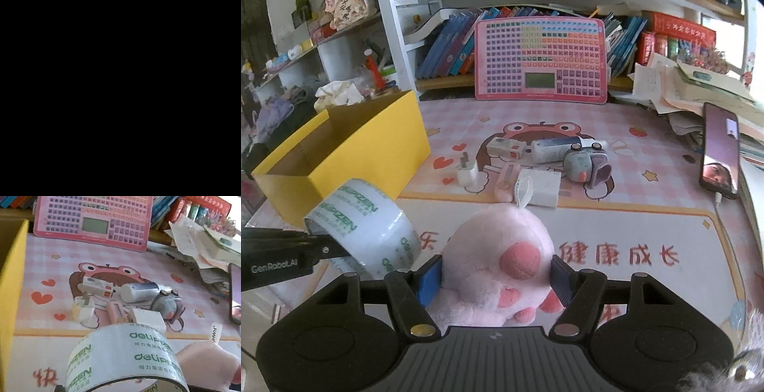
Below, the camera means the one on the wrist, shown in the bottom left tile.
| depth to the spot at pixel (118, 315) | 342mm |
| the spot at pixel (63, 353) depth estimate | 268mm |
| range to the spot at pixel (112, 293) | 417mm |
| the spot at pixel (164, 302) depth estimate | 380mm |
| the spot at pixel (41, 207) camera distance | 527mm |
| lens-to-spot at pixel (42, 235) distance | 543mm |
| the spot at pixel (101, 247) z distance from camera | 588mm |
